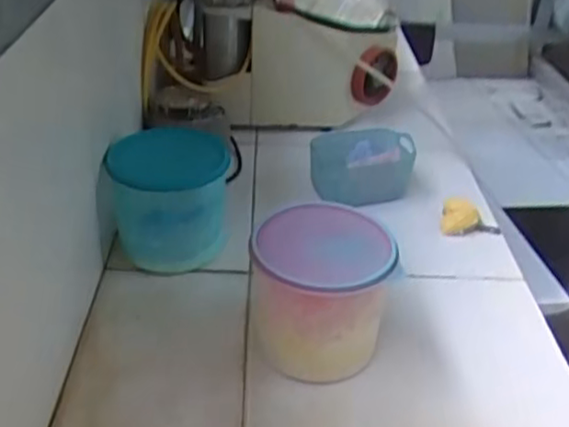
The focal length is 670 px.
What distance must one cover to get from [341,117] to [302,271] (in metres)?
1.011

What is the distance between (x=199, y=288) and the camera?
0.934 metres

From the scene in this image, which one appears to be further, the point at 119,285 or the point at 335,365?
the point at 119,285

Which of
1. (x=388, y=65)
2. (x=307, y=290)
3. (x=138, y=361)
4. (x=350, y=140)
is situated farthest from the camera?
(x=388, y=65)

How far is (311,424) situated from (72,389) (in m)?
0.270

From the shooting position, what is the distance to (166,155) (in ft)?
3.022

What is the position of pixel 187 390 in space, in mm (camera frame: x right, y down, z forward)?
(-111, 204, 769)

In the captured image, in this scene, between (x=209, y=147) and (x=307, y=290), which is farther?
(x=209, y=147)

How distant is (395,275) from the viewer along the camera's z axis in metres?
0.729

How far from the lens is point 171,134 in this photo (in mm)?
992

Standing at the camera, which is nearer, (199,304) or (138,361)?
(138,361)

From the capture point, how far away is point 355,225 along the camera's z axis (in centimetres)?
80.8

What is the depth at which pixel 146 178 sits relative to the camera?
0.870 m

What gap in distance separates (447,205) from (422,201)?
49 millimetres

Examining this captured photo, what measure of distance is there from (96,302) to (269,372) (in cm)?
26.6

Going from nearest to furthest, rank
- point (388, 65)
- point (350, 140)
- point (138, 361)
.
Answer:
point (138, 361), point (350, 140), point (388, 65)

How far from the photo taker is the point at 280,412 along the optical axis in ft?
2.437

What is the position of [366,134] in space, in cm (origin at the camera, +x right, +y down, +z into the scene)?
(13.5, -13.0, 111.1)

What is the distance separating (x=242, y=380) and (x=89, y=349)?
0.629ft

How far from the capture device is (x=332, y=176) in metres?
1.071

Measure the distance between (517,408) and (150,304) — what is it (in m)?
0.476

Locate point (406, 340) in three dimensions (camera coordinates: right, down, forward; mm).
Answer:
(150, 155, 824)

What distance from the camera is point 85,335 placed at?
83.8cm
